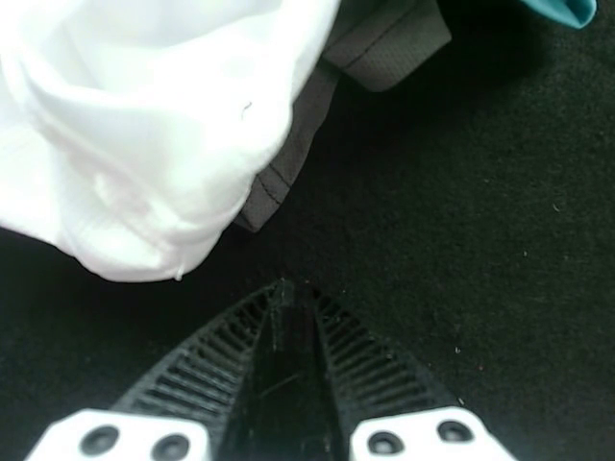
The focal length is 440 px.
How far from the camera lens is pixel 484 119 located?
145mm

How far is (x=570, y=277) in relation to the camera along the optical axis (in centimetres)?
13.6

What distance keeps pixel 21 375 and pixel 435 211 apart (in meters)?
0.156

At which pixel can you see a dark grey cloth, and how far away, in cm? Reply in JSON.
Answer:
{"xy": [383, 43], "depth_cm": 15.0}

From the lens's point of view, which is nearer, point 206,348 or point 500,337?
point 206,348

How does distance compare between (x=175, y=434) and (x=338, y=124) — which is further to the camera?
(x=338, y=124)

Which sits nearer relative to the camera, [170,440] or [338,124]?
[170,440]

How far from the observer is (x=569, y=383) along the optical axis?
132 millimetres

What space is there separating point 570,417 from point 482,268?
5.0 centimetres

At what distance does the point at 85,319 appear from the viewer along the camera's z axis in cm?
15.6

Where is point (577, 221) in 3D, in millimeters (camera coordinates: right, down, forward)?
(86, -1, 138)

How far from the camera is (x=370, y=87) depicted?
152 mm

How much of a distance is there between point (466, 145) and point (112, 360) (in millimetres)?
141

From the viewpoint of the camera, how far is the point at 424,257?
143 millimetres

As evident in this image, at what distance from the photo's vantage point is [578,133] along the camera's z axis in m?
0.141

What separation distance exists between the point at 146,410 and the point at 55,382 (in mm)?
94

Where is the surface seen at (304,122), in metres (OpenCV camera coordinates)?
(0.001, -0.036, 0.152)

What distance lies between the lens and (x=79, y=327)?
6.15 inches
